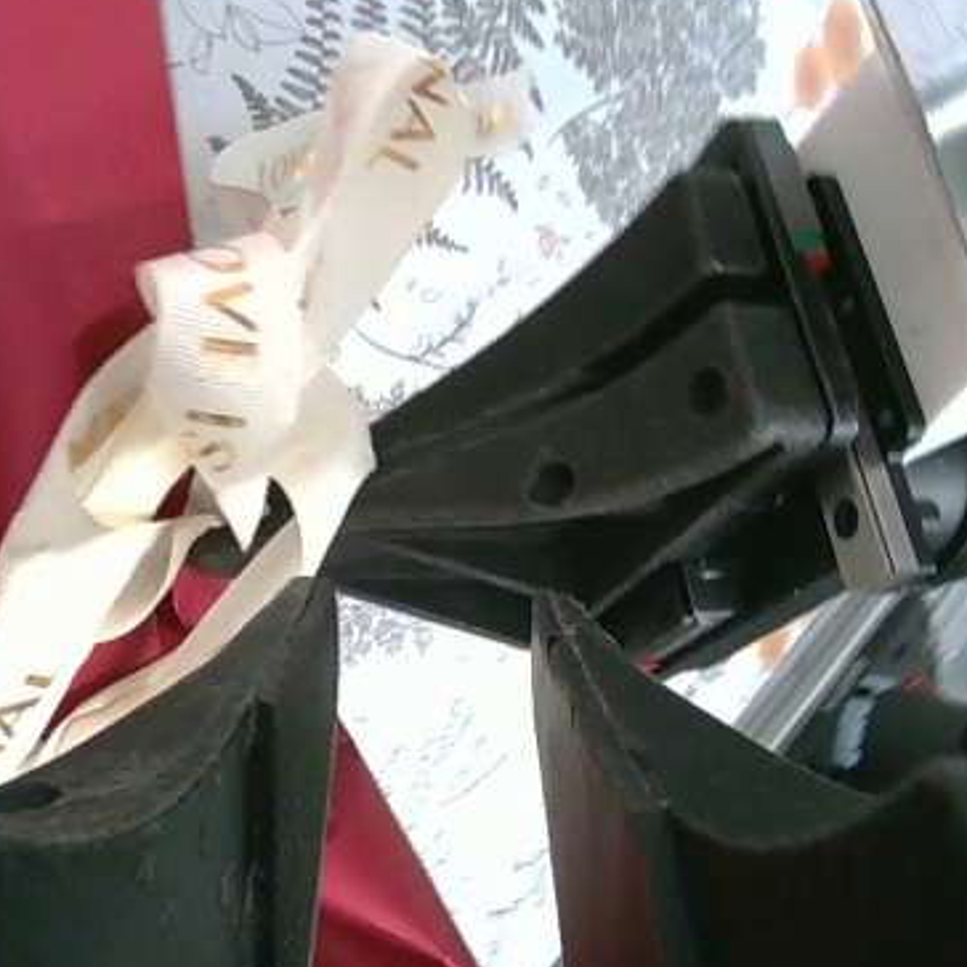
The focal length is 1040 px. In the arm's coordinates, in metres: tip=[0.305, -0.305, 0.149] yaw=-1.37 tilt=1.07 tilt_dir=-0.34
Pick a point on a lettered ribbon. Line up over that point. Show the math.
Lettered ribbon: at (224, 391)
Where the gripper would land: (47, 545)
Error right in the image ~ -0.011 m (measured in the arm's xy plane; from this camera angle, the point appears right of the landing spot)
Error up in the image ~ 0.033 m
Image right, in the arm's axes = (cos(yaw), sin(yaw)) = (cos(-1.37), sin(-1.37)) = (0.199, -0.980)
Image up, in the arm's axes = (-sin(yaw), cos(yaw)) = (0.980, 0.199)
Move = error right * image right + error up * image up = -0.011 * (0.199, -0.980) + 0.033 * (0.980, 0.199) = (0.030, 0.017) m
New position = tip + move = (0.305, -0.305) + (0.030, 0.017) = (0.335, -0.288) m
Distance to move = sqrt(0.030**2 + 0.017**2) = 0.034 m
Already lined up (within 0.02 m)? 0.034 >= 0.02, so no
